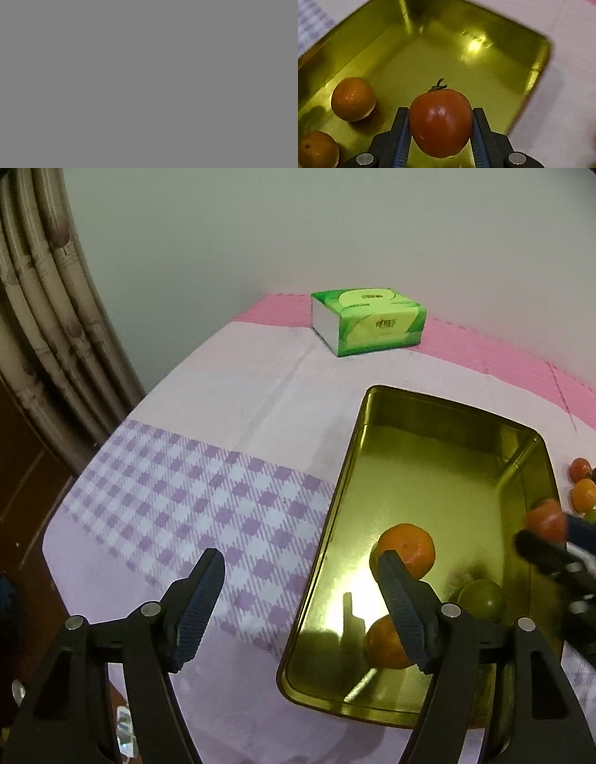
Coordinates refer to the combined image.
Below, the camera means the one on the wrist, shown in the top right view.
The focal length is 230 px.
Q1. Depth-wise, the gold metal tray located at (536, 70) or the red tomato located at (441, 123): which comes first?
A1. the red tomato

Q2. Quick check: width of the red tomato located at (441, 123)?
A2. approximately 3.1 cm

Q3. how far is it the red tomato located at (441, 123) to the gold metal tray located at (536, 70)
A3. approximately 13.1 cm

